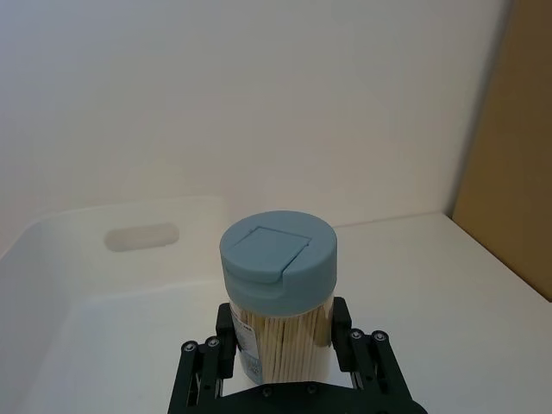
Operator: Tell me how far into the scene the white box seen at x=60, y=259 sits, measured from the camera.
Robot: 35.6 centimeters
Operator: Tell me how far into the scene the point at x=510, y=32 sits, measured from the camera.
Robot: 35.6 centimeters
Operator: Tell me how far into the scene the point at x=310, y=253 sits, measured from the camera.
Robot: 12.0 centimeters
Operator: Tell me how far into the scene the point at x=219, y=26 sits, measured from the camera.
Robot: 33.4 centimeters
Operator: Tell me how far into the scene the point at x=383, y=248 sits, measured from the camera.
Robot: 45.0 centimeters
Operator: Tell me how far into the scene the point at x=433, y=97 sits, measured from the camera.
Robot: 41.3 centimeters
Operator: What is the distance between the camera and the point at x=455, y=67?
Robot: 39.6 centimeters
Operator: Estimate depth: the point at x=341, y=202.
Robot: 48.0 centimeters
